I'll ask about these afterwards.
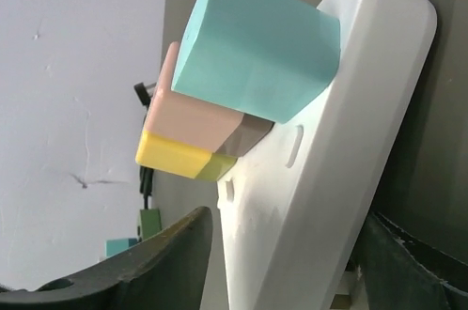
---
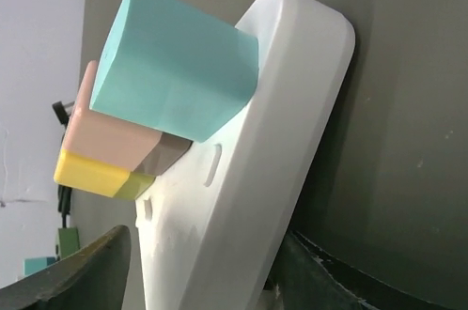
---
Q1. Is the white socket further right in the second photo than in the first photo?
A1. no

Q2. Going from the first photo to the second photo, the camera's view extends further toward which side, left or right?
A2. right

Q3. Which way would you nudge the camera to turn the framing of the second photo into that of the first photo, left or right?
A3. left

